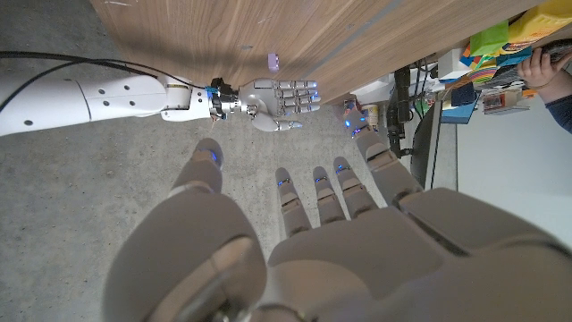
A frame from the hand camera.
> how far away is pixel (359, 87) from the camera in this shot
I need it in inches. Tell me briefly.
That's 29.9 inches.
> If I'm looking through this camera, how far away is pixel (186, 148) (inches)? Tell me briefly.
32.9 inches from the camera.
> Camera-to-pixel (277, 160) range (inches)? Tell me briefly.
40.4 inches from the camera.
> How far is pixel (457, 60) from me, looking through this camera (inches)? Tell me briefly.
About 24.5 inches.
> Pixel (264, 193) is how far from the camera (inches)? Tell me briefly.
Pixel (264, 193) sits about 39.0 inches away.
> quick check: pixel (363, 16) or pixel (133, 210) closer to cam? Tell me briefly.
Pixel (363, 16) is closer to the camera.
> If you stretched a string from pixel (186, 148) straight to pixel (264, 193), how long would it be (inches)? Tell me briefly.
About 15.7 inches, straight-line.
